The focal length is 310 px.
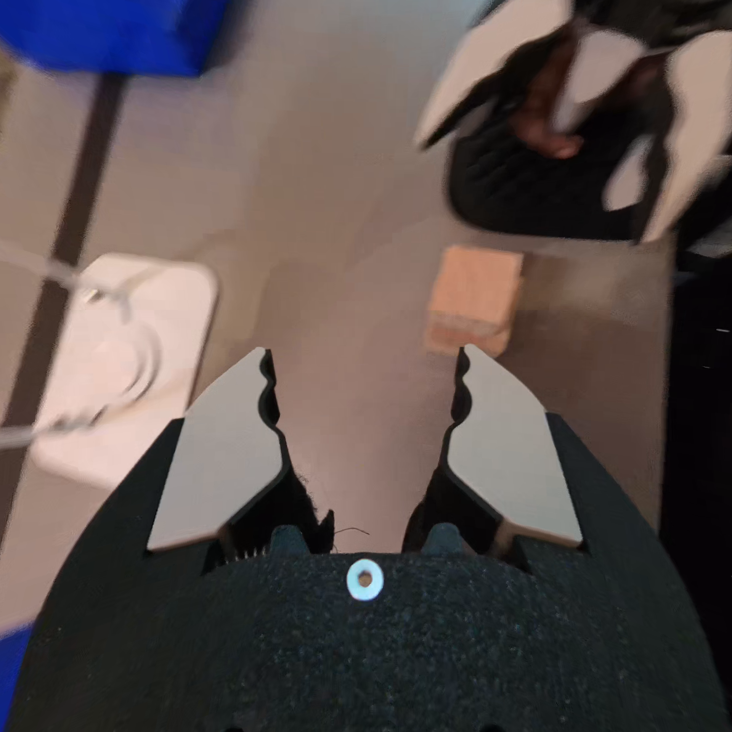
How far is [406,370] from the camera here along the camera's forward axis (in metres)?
0.26

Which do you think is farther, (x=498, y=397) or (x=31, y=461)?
(x=31, y=461)

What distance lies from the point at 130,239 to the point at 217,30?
26.3cm

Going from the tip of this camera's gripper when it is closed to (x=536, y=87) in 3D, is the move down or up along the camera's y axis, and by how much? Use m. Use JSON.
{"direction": "up", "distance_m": 0.173}

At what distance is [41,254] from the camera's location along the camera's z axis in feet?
1.18

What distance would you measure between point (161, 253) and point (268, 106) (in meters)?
0.19

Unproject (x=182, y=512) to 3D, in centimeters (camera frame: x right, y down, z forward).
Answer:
(-3.8, 3.1, 6.4)

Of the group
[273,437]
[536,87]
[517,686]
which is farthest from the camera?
[536,87]

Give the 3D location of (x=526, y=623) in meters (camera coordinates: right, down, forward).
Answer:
(0.023, 0.037, 0.045)

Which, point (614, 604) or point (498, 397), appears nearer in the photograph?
point (614, 604)

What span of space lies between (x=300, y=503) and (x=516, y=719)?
24.5 cm

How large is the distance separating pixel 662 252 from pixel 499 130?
15.8 cm

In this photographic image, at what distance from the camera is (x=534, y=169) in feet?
0.79

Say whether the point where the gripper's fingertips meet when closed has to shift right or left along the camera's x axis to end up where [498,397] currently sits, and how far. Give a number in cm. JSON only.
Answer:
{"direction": "right", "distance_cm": 4.1}

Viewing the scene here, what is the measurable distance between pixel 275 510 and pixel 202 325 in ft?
0.91

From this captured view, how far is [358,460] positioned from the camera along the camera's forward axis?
0.26 m

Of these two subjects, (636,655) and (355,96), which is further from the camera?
(355,96)

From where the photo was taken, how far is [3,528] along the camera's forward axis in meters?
0.32

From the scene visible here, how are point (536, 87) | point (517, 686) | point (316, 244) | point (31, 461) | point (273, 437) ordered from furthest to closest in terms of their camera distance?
1. point (31, 461)
2. point (316, 244)
3. point (536, 87)
4. point (273, 437)
5. point (517, 686)

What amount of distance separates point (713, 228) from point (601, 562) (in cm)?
55.8

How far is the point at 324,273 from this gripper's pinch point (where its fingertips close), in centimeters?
16.5

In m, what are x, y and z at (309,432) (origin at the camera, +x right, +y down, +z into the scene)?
(-0.049, 0.058, 0.267)

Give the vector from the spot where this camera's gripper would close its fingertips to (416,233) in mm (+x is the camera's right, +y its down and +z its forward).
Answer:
(45, -109, 129)

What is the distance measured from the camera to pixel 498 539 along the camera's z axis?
0.206ft

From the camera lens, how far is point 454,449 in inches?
3.03

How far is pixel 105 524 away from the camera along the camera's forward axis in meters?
0.06

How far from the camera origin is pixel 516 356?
0.796 ft
